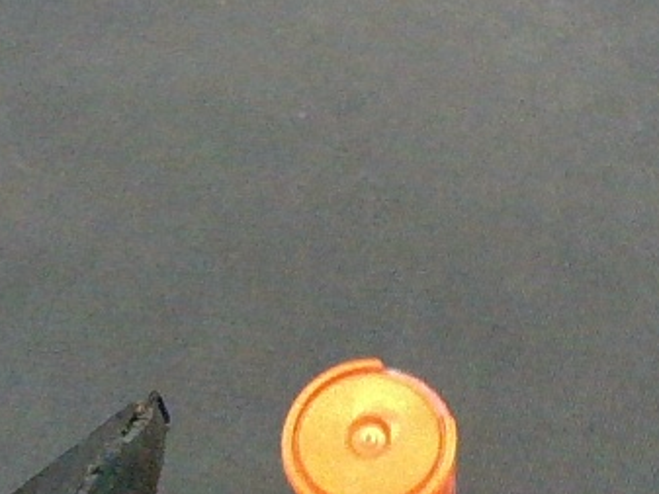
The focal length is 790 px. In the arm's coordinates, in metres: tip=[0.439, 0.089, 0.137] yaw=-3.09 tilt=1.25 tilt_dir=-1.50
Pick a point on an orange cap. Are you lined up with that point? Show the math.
Orange cap: pixel (368, 444)
Spot straight below the gripper: below the picture
Error right in the picture: about -0.021 m
Error up in the picture: about 0.047 m
Picture right, in the arm's axes = (cos(yaw), sin(yaw)) = (cos(-3.09), sin(-3.09)) = (-0.999, -0.052)
Picture up, in the arm's axes = (-sin(yaw), cos(yaw)) = (0.052, -0.999)
Move = error right * picture right + error up * picture up = -0.021 * (-0.999, -0.052) + 0.047 * (0.052, -0.999) = (0.023, -0.046) m
Target = tip + move = (0.439, 0.089) + (0.023, -0.046) = (0.462, 0.043) m
Distance to move = sqrt(0.023^2 + (-0.046)^2) = 0.051 m
Lined up (within 0.02 m)? 0.051 >= 0.02, so no
